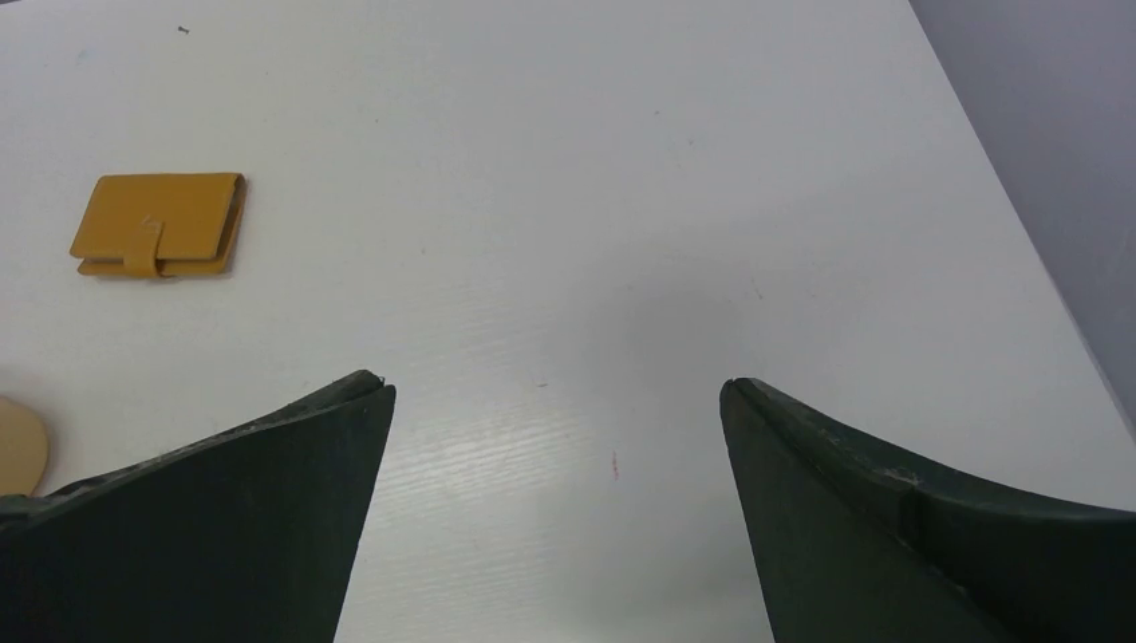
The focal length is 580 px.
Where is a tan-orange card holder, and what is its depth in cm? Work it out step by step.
Location: (160, 224)
Endpoints: (79, 226), (238, 224)
Size in pixels = sqrt((238 - 79)^2 + (226 - 224)^2) = 159 px
Actual size ≈ 10.9 cm
Distance from the camera = focal length * actual size / size in pixels = 580 * 10.9 / 159 = 39.8 cm
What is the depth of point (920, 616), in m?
0.069
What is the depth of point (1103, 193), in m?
0.364
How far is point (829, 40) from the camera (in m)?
0.436
